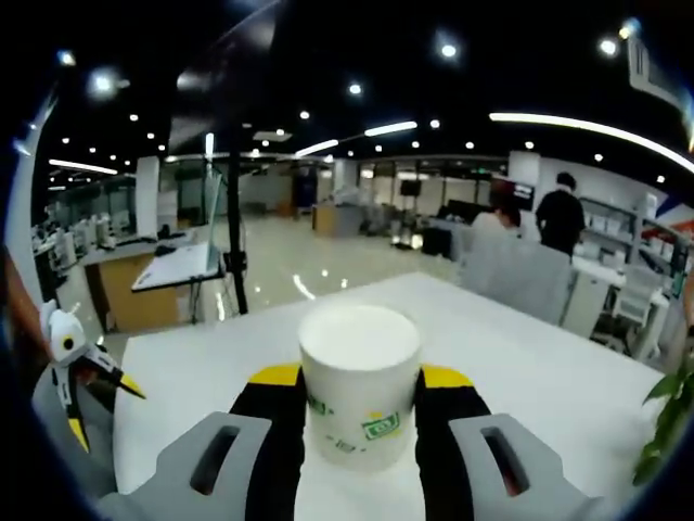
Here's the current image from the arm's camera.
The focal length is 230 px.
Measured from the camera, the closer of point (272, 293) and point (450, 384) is point (450, 384).
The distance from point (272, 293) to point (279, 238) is 2.65 m.
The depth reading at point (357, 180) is 5.38 m.
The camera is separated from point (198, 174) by 4.68 m.
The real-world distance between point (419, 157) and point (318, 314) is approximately 5.86 m.
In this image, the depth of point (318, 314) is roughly 0.10 m.
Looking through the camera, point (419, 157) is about 5.10 m away.
